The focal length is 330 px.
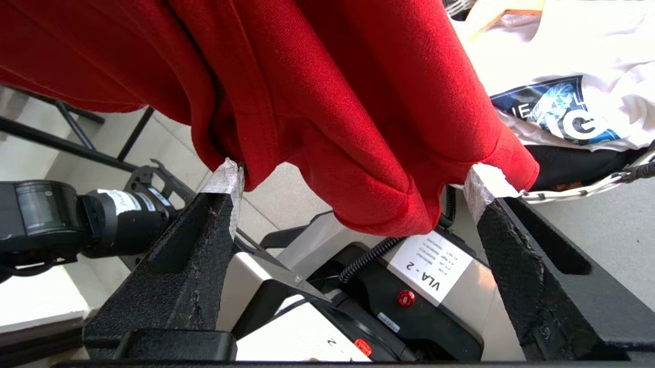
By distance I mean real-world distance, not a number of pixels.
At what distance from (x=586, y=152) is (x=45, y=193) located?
0.621m

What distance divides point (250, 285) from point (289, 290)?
48 millimetres

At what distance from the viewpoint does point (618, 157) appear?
0.405 metres

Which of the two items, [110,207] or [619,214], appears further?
[619,214]

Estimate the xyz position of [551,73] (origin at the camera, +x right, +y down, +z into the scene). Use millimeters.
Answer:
(287, -142, 426)

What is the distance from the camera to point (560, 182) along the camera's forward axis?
43.0 centimetres

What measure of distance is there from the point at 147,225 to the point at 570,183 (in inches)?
21.81

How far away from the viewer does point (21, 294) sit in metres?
1.008

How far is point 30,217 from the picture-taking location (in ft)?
1.062

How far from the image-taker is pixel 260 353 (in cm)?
27.0

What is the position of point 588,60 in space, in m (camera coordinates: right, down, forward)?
(0.325, -0.155, 0.415)

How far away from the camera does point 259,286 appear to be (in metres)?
0.391

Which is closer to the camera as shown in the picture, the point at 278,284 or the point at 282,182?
the point at 278,284

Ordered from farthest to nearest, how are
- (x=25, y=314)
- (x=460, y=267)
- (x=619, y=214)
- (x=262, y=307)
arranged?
(x=25, y=314) > (x=619, y=214) > (x=460, y=267) > (x=262, y=307)

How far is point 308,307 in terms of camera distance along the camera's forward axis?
0.380 meters

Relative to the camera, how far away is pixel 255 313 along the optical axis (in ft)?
1.280

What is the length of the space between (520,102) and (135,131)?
1.204 m

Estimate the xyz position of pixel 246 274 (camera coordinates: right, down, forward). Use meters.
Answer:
(-0.101, 0.109, 0.399)

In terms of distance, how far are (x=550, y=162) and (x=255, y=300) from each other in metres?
0.416

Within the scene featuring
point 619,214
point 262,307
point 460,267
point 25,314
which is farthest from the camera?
point 25,314

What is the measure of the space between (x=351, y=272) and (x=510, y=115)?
350 millimetres

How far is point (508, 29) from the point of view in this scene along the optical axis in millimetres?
487

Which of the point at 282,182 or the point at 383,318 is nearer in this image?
the point at 383,318
